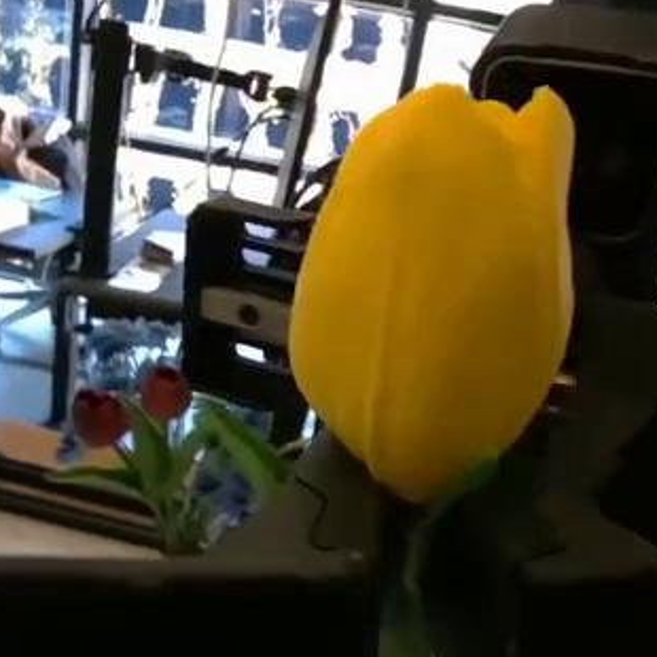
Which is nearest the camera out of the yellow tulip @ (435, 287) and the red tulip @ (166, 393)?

The closer one is the yellow tulip.

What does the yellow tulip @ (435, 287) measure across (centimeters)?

Just about 3.3 cm.

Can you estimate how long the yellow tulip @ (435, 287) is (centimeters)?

Around 4.7 cm long.

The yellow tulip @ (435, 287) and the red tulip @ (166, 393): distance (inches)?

Looks like 14.7 in.

